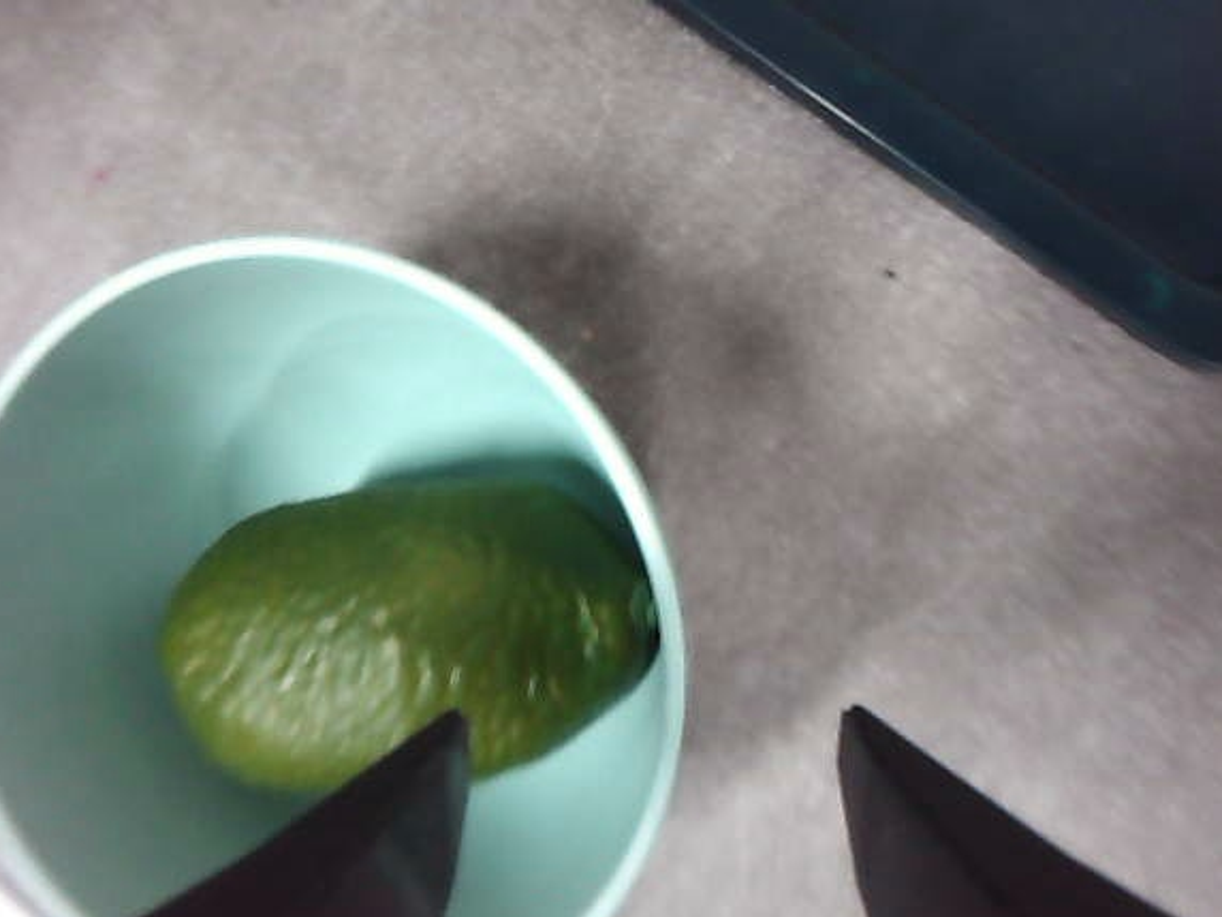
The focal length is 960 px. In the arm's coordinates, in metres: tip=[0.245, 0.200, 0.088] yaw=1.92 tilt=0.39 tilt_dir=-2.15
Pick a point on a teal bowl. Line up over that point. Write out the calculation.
Teal bowl: pixel (244, 375)
Spot straight below the gripper: (670, 723)
Error right in the picture ≈ -0.085 m
Error up in the picture ≈ 0.050 m
Picture right, in the arm's axes = (cos(yaw), sin(yaw)) = (cos(1.92), sin(1.92)) = (-0.342, 0.940)
Picture up, in the arm's axes = (-sin(yaw), cos(yaw)) = (-0.940, -0.342)
Move = error right × picture right + error up × picture up = -0.085 × (-0.342, 0.940) + 0.050 × (-0.940, -0.342) = (-0.018, -0.097) m
New position = tip + move = (0.245, 0.200) + (-0.018, -0.097) = (0.227, 0.103) m
Distance to move = √((-0.018)² + (-0.097)²) = 0.099 m
Lined up before the move (within 0.02 m)? 0.099 ≥ 0.02, so no
